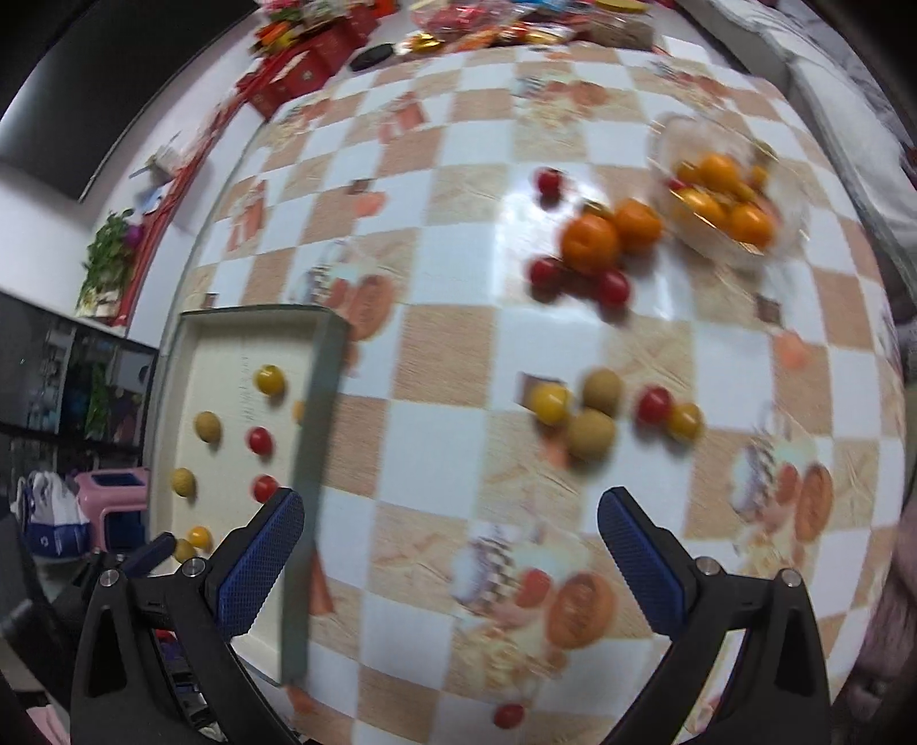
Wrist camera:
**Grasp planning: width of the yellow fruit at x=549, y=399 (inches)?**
~0.9 in

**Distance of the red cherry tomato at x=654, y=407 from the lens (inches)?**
~6.3 in

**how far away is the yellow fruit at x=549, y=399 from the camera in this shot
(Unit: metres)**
~0.179 m

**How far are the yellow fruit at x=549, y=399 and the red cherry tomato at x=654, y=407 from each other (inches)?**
~2.2 in

